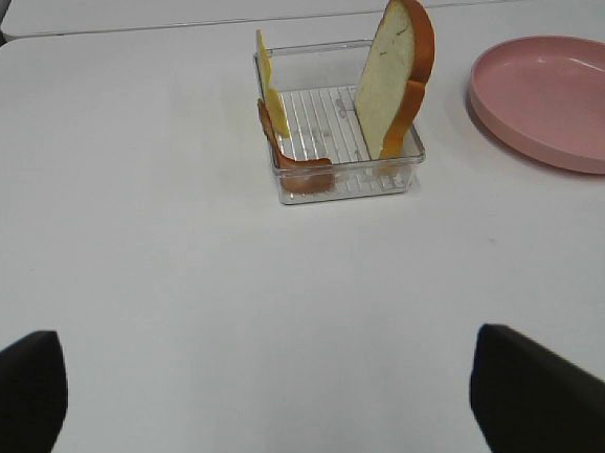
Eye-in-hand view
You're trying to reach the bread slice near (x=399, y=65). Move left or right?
The answer is right.
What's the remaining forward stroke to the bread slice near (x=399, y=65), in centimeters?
Approximately 36.4 centimeters.
